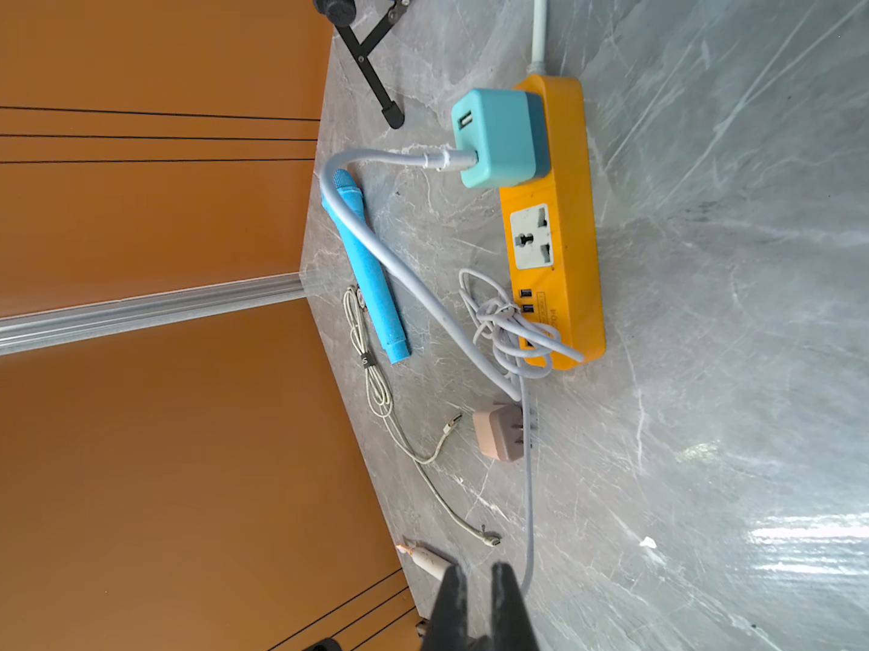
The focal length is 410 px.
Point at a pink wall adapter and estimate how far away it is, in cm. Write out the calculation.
Position in the image: (499, 433)
Edge pixels: (497, 403), (499, 460)
Size in the image = √((499 − 497)² + (460 − 403)²) = 57 px
Real size ≈ 4.6 cm
Distance from the camera = focal length × real size / size in the image = 410 × 4.6 / 57 = 33.1 cm
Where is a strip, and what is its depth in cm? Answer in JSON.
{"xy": [553, 220], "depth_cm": 23.5}
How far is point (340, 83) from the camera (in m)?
0.50
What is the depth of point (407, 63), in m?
0.37
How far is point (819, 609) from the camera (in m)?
0.20
